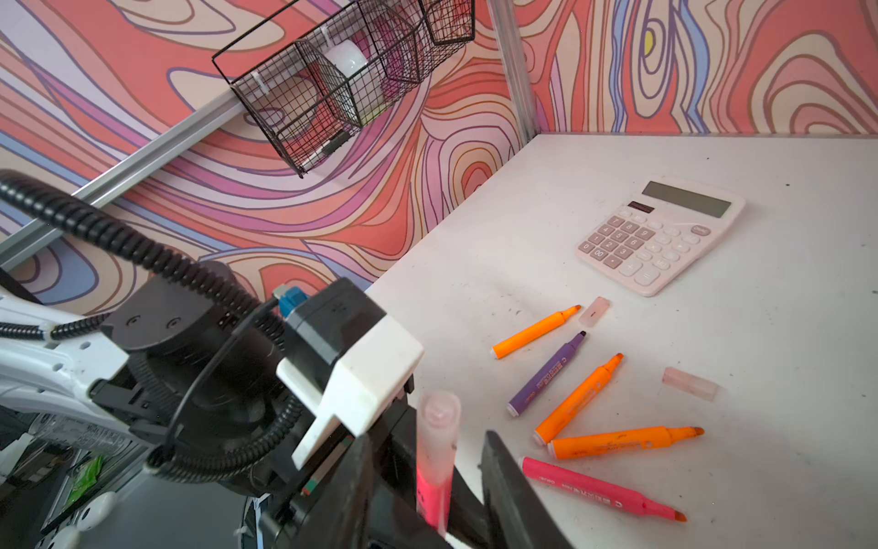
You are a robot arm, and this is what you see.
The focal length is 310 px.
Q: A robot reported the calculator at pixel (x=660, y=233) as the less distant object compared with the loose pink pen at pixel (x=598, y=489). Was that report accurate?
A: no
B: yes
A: A
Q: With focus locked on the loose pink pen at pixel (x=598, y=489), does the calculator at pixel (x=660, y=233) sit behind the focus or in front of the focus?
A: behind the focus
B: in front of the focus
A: A
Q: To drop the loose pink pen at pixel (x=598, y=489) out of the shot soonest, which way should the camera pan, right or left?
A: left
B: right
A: A
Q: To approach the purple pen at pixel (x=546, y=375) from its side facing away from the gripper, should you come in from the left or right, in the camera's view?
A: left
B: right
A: B
